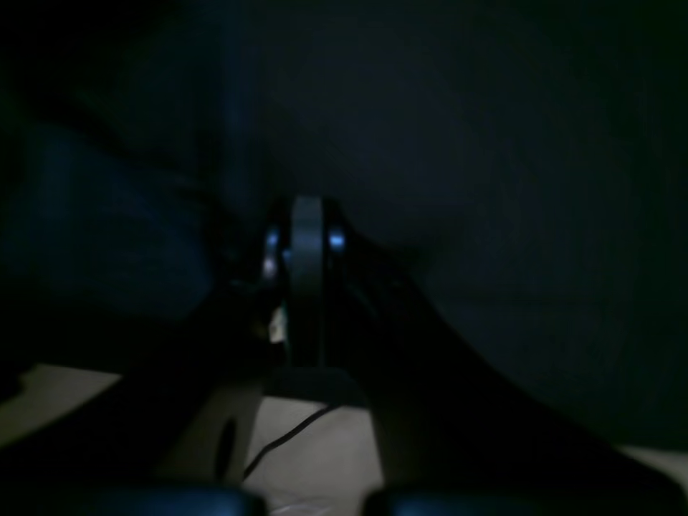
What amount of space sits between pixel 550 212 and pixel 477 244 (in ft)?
0.09

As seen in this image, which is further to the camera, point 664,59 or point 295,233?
point 664,59

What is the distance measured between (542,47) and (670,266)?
0.09 metres

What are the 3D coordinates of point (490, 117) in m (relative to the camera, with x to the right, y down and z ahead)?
(0.048, -0.047, 0.136)

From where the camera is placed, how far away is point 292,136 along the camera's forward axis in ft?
0.47

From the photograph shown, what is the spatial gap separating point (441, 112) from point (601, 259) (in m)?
0.08

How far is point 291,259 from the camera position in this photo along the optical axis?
0.291ft

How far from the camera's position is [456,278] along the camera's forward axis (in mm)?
150

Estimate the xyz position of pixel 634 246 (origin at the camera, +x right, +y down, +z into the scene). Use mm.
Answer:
(99, -4, 142)

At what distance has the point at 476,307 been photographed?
15.2 centimetres

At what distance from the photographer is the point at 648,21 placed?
12.5cm

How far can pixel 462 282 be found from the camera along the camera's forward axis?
15.0 cm

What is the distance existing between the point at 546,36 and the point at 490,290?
0.09 meters

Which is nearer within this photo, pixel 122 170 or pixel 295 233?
pixel 295 233

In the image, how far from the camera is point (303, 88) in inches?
5.52

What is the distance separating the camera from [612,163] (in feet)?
0.45

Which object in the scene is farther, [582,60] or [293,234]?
[582,60]

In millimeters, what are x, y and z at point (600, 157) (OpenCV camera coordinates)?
(84, -33, 136)

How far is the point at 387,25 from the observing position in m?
0.13

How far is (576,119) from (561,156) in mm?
12

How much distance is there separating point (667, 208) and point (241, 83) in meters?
0.15
